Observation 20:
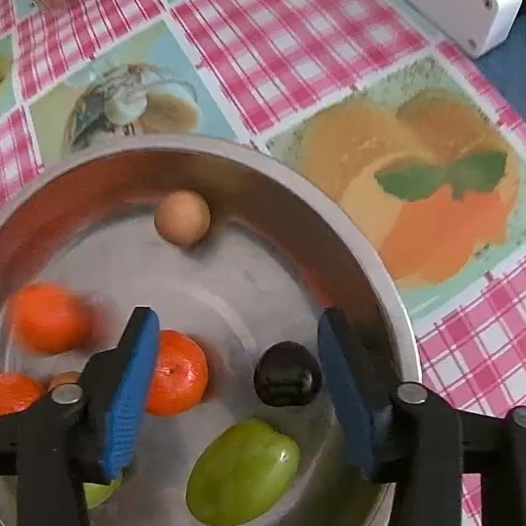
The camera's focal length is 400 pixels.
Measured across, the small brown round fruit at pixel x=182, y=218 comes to 3 cm.
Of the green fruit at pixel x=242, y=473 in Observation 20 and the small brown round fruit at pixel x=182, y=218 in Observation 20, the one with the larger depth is the small brown round fruit.
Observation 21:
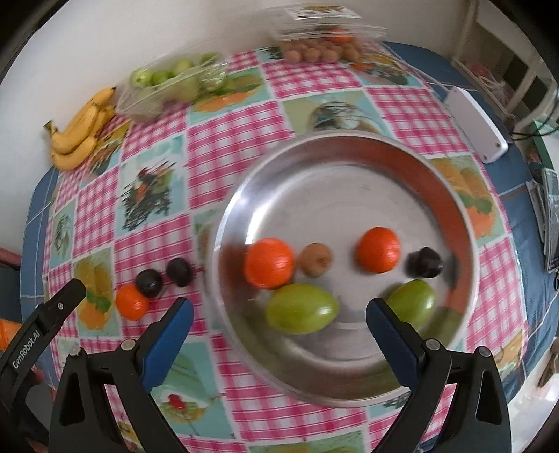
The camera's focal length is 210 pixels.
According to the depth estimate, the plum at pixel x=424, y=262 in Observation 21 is 15 cm from the camera.
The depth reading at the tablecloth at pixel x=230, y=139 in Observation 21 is 23 cm.
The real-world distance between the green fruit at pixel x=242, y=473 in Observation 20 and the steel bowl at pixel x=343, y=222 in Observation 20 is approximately 10 cm.
